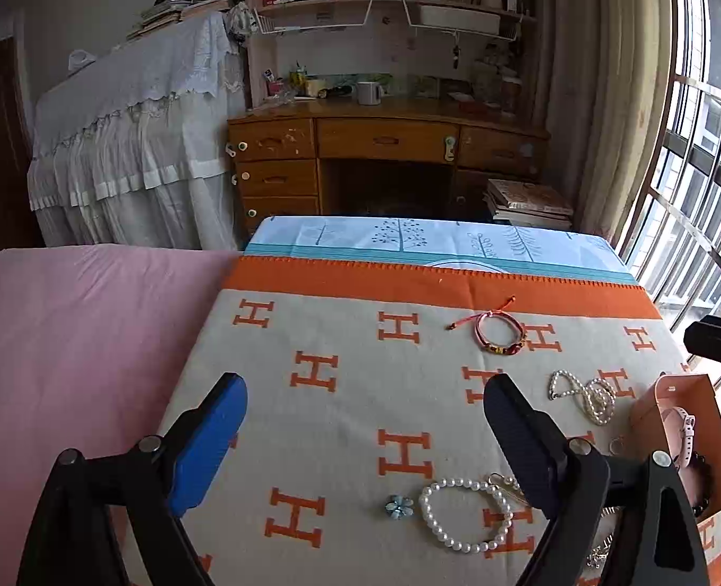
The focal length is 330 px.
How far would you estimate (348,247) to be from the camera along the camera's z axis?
19.05 inches

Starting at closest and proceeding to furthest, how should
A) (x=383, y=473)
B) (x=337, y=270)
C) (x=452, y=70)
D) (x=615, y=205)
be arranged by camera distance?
(x=383, y=473), (x=337, y=270), (x=615, y=205), (x=452, y=70)

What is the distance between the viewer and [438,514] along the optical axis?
21.0 centimetres

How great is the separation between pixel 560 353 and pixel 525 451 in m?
0.308

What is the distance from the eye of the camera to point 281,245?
1.602ft

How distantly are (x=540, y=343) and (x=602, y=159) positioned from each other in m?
0.655

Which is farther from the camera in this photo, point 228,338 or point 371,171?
point 371,171

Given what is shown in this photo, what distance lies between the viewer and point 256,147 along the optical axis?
3.553 feet

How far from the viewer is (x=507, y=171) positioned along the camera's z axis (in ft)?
3.370

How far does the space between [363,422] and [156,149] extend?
4.206 ft

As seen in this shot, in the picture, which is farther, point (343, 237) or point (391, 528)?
point (343, 237)

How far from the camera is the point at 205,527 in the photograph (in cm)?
19.5

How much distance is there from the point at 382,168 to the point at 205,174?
0.729m

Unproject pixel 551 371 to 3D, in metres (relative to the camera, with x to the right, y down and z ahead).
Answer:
(0.209, 0.086, 0.306)

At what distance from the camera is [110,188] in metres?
1.080

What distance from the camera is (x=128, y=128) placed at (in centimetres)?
98.0

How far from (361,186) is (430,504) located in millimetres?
1335

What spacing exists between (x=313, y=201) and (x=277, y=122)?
34.3 centimetres

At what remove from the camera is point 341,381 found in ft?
1.020

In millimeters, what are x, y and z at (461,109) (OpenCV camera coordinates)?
(397, -718, 1091)

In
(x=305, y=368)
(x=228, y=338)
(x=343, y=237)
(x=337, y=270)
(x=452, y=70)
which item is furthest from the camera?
(x=452, y=70)

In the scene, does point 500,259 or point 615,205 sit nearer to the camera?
point 500,259

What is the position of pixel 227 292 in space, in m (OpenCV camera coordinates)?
(-0.177, 0.000, 0.410)
